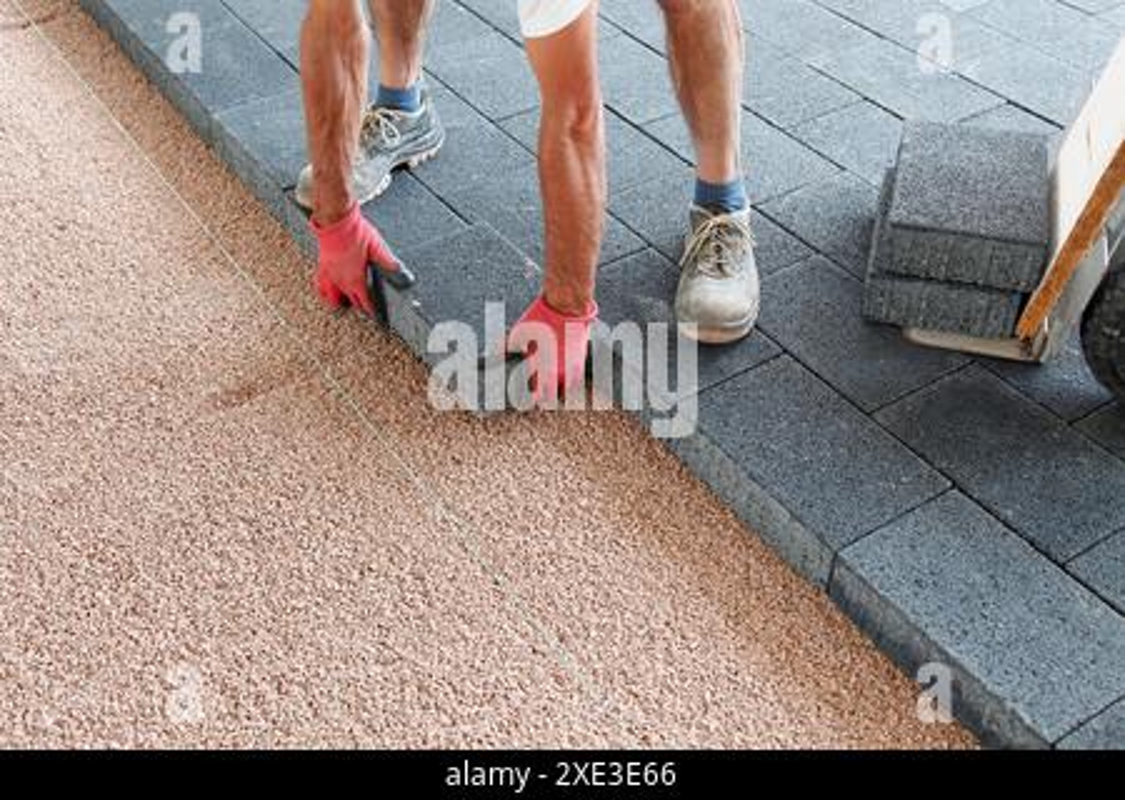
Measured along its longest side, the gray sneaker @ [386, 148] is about 27 cm.
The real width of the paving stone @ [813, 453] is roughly 22 cm.
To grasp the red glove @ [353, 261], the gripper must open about 12 cm.
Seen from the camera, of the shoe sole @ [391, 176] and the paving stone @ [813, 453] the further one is the shoe sole.
